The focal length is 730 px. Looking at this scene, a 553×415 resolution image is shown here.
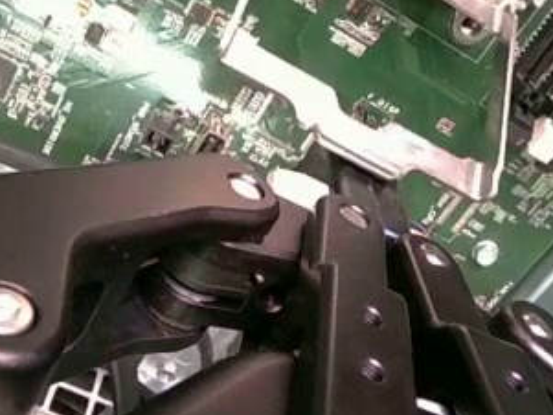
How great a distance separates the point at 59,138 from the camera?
200mm

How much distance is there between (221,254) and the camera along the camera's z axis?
0.360 feet

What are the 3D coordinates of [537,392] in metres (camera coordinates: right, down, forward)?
(0.034, 0.024, 0.095)

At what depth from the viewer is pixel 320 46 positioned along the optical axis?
18.7 centimetres

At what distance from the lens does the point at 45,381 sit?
0.073 meters

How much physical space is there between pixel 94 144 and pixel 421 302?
0.386 ft

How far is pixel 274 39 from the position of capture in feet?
0.609

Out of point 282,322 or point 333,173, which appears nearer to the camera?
point 282,322

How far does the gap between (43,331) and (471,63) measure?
147mm

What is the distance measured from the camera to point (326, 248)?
110mm

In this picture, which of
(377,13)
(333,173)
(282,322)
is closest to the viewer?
(282,322)

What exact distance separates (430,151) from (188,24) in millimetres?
73

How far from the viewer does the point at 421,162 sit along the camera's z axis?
0.196m

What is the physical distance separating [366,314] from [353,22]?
10.7 centimetres

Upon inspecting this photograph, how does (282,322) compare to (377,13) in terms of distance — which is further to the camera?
(377,13)

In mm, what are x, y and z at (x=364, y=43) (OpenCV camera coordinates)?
(23, -42, 186)

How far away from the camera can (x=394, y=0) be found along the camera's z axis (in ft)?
0.594

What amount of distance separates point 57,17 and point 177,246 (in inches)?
3.96

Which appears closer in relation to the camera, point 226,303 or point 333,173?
point 226,303

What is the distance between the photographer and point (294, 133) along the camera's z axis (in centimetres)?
19.7

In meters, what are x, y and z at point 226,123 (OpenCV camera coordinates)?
(-0.013, -0.023, 0.197)

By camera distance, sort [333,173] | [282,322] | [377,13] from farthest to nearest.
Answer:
[377,13] → [333,173] → [282,322]
